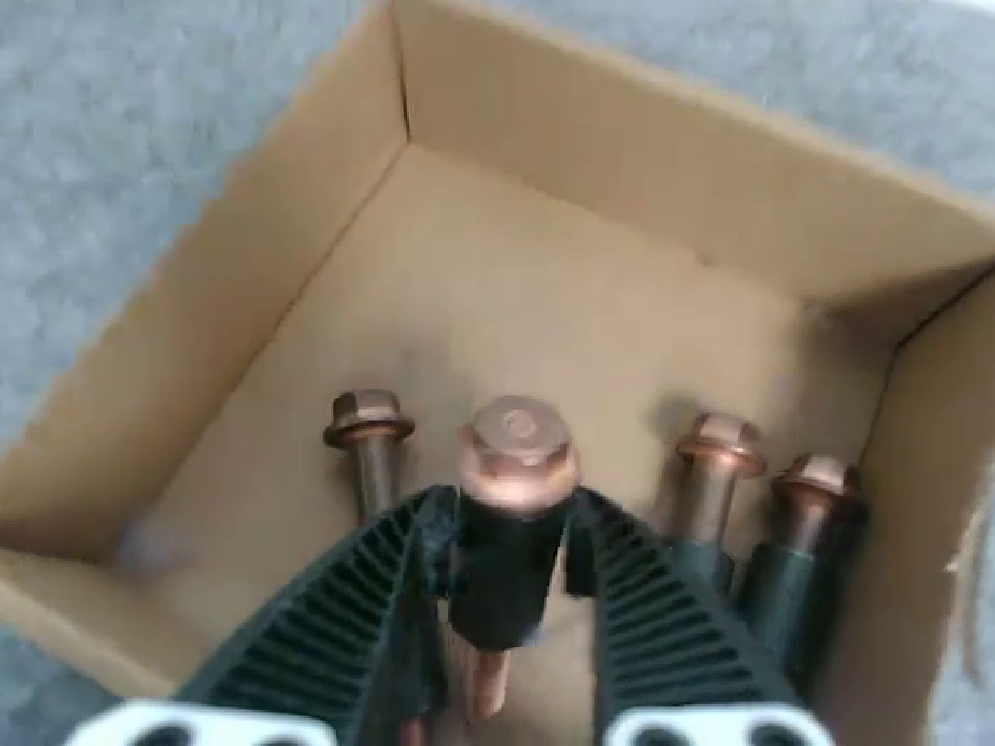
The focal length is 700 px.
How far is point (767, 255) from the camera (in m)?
0.180
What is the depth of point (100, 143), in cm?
20.8
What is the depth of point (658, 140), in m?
0.165
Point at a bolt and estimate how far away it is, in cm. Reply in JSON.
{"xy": [720, 449], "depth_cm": 15.7}
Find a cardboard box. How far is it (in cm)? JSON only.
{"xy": [488, 205], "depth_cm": 19.8}
